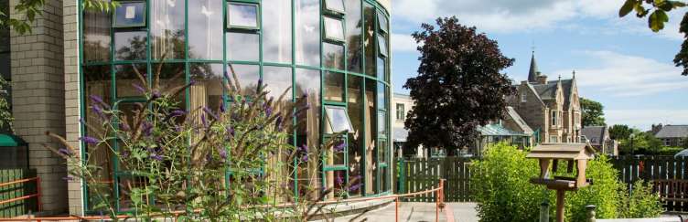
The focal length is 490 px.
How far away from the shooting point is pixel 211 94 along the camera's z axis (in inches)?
388

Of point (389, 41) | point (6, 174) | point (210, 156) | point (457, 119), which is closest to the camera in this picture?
point (210, 156)

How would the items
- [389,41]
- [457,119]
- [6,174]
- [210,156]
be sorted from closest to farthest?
[210,156] → [6,174] → [389,41] → [457,119]

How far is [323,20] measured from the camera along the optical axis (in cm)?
1092

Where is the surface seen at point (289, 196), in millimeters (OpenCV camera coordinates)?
(-351, 555, 3141)

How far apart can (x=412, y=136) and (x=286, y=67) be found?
17618 millimetres

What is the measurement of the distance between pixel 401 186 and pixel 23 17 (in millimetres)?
11570

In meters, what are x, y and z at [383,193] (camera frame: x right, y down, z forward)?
(1.04, 2.14, 12.67)

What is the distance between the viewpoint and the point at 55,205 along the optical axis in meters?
10.5

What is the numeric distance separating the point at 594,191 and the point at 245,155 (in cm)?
665

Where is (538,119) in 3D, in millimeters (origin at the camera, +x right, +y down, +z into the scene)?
(22595, 957, 56562)

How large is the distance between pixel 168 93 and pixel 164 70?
711cm

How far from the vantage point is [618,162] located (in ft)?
49.0

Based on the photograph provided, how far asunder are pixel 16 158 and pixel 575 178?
11.0 m

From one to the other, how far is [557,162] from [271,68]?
5.86 m

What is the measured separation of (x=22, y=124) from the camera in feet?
34.4

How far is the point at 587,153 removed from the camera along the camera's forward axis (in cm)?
695

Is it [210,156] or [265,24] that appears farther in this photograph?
[265,24]

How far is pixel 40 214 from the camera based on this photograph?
10.1m

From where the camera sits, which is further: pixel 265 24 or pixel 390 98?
pixel 390 98

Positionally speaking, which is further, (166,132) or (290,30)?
(290,30)

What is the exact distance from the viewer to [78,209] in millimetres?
10078

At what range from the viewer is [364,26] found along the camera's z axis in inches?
476
